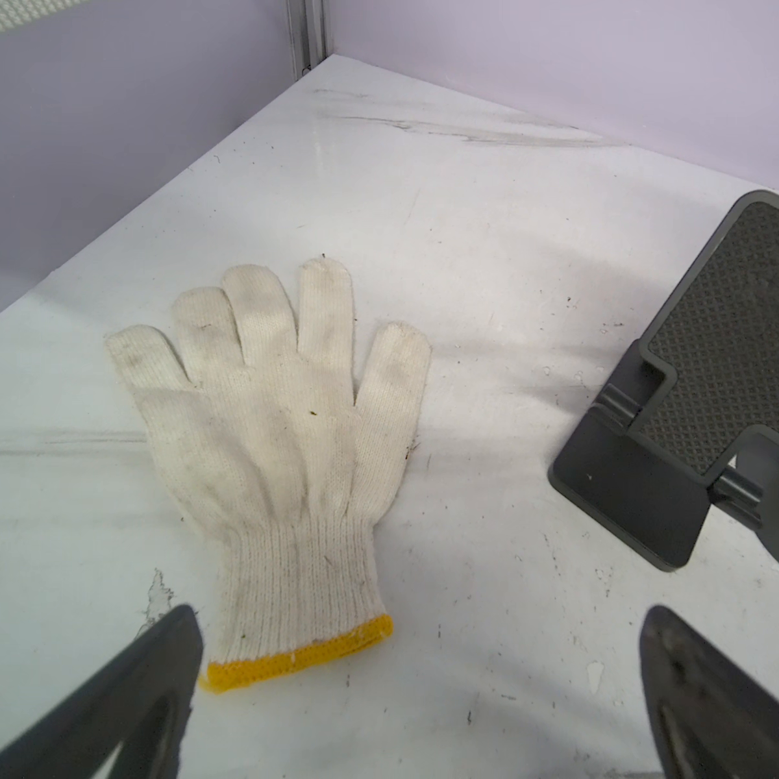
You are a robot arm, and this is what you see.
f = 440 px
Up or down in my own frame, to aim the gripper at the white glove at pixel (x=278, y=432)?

down

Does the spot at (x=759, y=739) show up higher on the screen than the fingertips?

no

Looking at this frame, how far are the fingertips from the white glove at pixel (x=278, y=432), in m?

0.139 metres

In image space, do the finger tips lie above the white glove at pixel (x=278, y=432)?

no

